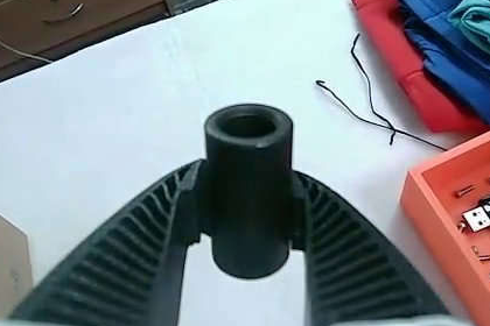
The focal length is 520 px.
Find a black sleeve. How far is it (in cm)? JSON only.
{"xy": [250, 189], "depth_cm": 12.3}
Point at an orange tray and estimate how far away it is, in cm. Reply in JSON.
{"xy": [431, 199], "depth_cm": 28.3}
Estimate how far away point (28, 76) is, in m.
0.43
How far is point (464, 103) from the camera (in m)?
0.33
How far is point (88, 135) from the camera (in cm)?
39.3
